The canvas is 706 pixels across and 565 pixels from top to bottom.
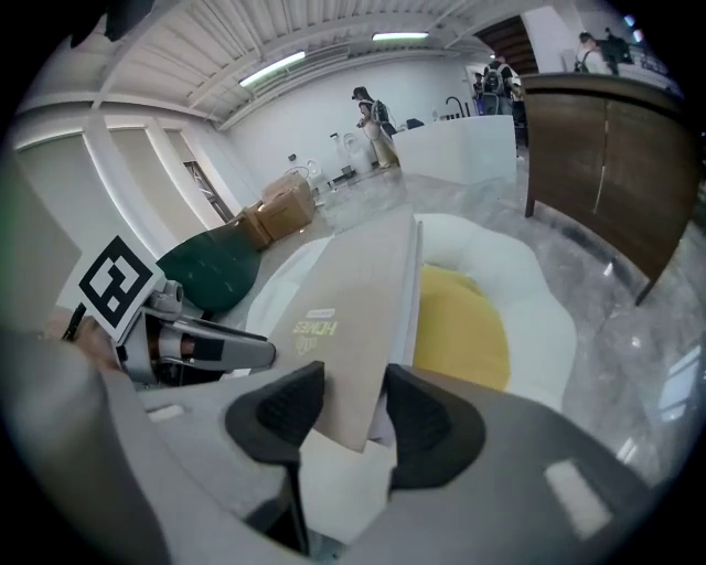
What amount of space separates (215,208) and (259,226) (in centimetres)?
142.7

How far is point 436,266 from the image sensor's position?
1.383 ft

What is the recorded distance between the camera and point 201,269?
2.979 feet

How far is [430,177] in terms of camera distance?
1590 mm

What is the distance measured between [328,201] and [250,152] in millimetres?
2674

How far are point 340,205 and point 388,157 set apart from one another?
2146 millimetres

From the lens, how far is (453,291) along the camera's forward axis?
12.89 inches

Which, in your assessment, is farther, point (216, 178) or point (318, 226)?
point (216, 178)

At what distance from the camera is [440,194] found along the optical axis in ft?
3.914

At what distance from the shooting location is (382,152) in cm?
291.2

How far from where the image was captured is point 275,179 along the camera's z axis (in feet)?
11.218

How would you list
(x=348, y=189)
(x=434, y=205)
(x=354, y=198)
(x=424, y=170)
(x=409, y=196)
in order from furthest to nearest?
(x=348, y=189) > (x=354, y=198) > (x=424, y=170) > (x=409, y=196) > (x=434, y=205)

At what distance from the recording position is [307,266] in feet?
1.876

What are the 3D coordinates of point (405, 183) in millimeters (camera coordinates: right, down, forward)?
(602, -1166, 1698)

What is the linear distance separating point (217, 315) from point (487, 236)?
6.172 feet

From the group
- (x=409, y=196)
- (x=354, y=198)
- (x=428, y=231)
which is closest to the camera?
(x=428, y=231)

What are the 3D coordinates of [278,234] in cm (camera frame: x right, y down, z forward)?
(-96.3, -64.6, 198.4)

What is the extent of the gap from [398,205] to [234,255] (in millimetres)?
1446

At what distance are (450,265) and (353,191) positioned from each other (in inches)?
92.92

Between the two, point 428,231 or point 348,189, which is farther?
point 348,189

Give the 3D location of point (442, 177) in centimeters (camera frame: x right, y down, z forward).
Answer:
(91.3, -109.6, 139.7)

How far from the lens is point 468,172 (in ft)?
3.571

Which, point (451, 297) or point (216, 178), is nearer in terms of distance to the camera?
point (451, 297)
